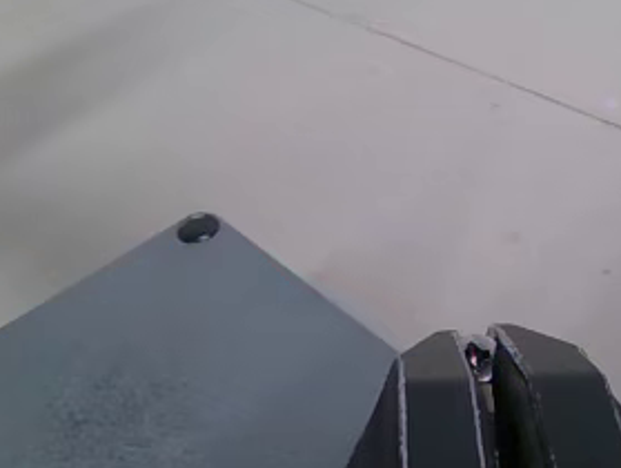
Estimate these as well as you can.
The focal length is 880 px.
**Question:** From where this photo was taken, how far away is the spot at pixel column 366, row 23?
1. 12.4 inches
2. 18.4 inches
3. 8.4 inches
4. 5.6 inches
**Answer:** 1.

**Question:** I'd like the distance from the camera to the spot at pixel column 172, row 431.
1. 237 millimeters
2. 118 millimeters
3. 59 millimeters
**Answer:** 2.

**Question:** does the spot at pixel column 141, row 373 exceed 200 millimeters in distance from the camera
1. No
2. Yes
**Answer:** 1.

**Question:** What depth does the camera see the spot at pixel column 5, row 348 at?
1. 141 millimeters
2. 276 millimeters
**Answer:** 1.

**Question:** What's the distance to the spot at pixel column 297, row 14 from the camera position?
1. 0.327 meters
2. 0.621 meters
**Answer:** 1.

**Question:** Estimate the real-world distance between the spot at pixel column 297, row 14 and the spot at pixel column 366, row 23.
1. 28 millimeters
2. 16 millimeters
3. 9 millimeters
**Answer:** 1.

